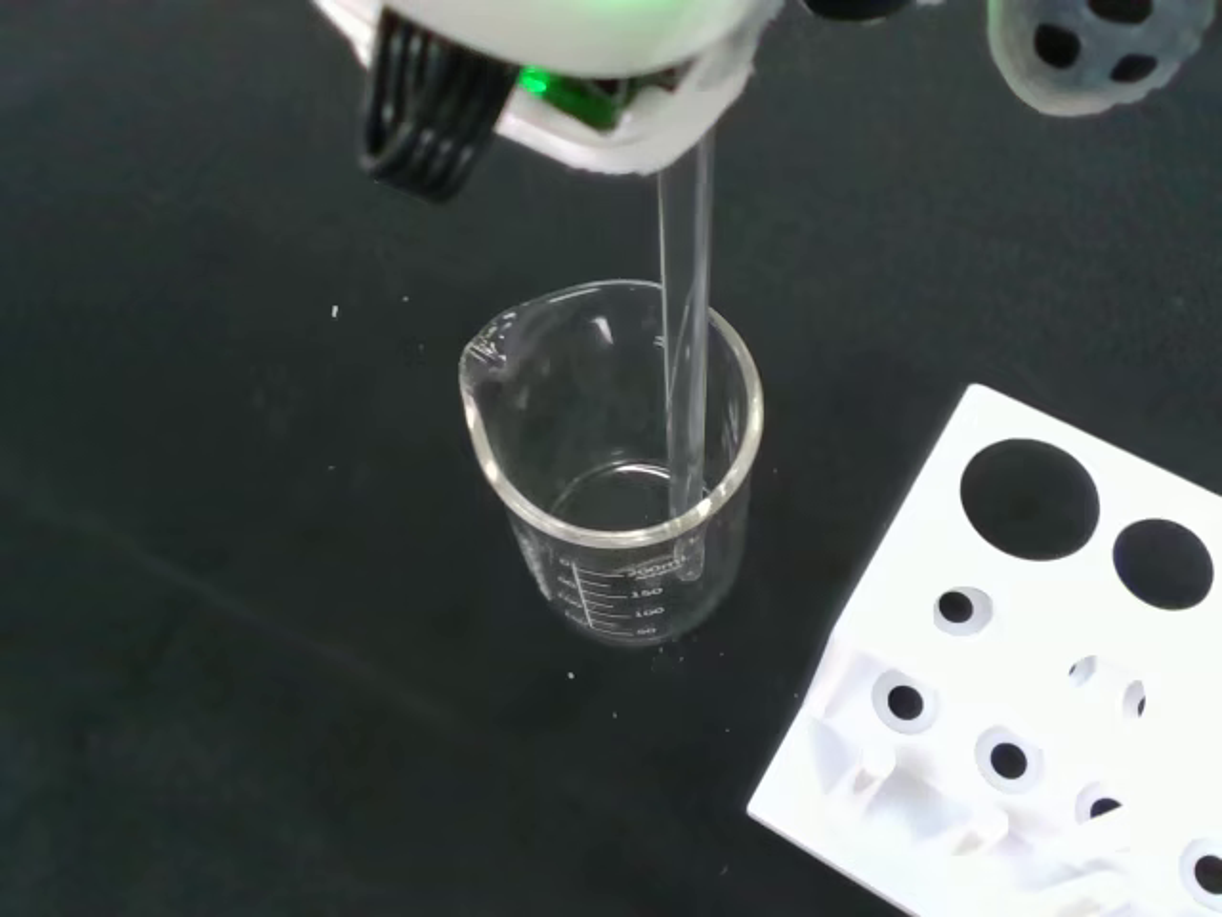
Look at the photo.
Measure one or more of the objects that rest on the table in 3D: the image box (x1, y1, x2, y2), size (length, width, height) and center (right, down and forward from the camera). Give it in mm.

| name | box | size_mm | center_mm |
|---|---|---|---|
| clear glass beaker | [460, 281, 764, 646] | [67, 65, 96] | [5, 8, 309] |

